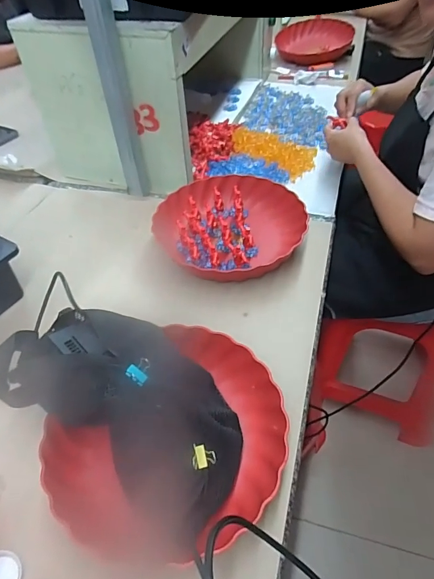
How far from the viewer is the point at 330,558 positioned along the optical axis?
3.699ft

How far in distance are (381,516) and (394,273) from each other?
0.762 meters

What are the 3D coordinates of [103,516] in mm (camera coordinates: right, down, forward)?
(-111, 220, 382)

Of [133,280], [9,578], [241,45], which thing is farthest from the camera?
[241,45]

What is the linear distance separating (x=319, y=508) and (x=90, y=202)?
3.547 ft

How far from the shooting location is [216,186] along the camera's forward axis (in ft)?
2.319

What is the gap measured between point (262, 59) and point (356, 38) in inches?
16.75

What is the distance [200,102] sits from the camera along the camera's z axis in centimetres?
98.1

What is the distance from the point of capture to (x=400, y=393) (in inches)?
42.22

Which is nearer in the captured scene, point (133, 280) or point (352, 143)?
point (133, 280)

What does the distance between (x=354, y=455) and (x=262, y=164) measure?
90.2 cm

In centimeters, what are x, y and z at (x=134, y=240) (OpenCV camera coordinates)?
(-14.1, -8.5, 67.5)

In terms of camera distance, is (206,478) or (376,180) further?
(376,180)

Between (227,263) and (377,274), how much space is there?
0.350m

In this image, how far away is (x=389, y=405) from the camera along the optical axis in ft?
3.678

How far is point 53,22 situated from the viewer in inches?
25.11

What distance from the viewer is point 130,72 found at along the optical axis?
631 millimetres

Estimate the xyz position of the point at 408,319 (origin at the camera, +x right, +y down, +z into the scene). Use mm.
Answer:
(414, 66, 849)

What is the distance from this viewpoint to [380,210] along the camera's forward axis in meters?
0.635

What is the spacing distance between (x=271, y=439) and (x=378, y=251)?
0.507 meters

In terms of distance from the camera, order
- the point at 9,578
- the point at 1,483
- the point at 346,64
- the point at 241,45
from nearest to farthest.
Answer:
1. the point at 9,578
2. the point at 1,483
3. the point at 241,45
4. the point at 346,64

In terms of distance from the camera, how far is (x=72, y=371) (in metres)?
0.388

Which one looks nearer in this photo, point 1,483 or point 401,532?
point 1,483
